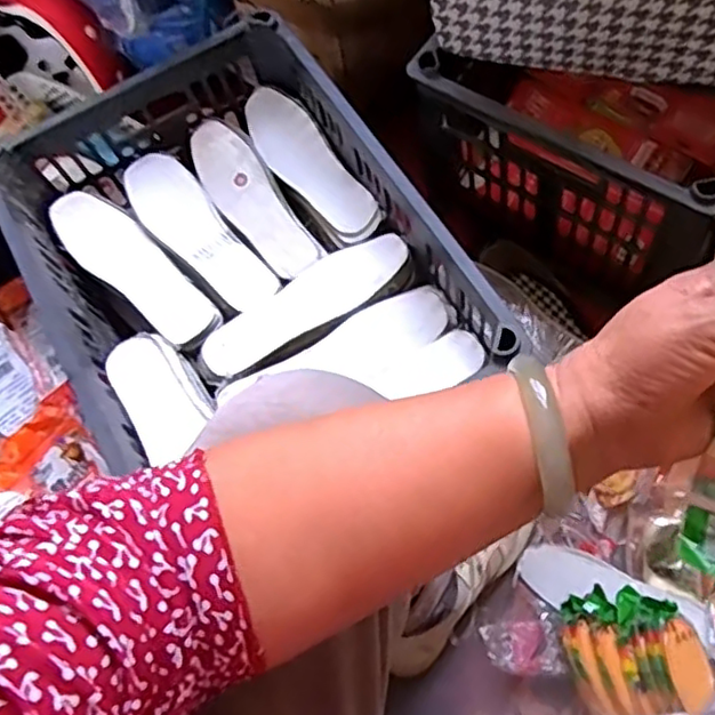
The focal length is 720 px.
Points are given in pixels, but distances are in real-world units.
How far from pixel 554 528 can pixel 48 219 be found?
64.7 cm

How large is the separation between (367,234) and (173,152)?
0.838 ft

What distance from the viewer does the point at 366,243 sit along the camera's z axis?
74.2 centimetres

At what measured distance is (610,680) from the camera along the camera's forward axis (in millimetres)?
667

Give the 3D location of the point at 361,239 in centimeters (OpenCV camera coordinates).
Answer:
(0.6, -12.3, 75.6)

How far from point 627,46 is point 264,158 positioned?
0.402 meters

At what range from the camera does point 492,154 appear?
0.791 meters

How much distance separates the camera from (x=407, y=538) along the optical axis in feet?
0.977

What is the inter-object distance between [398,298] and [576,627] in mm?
369

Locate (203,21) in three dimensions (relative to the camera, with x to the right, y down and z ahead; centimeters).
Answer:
(-19.0, -42.1, 92.8)

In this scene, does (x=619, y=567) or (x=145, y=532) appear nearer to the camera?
(x=145, y=532)

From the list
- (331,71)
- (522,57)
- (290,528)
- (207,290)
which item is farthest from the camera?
(331,71)

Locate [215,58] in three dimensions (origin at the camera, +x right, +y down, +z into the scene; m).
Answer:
(-0.151, -0.321, 0.796)

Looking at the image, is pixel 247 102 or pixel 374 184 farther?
pixel 247 102

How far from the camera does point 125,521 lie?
29.6cm

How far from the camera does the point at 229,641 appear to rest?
29.9 centimetres

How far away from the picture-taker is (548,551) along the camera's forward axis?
2.527 feet

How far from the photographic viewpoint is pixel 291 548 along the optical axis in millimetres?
293

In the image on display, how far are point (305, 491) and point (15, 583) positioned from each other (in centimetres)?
10.4

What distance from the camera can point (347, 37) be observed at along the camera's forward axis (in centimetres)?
85.5

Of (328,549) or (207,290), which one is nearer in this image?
(328,549)

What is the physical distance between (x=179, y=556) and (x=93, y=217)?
64.3 centimetres

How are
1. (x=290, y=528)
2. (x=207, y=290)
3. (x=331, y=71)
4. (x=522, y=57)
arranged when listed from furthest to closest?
(x=331, y=71)
(x=207, y=290)
(x=522, y=57)
(x=290, y=528)
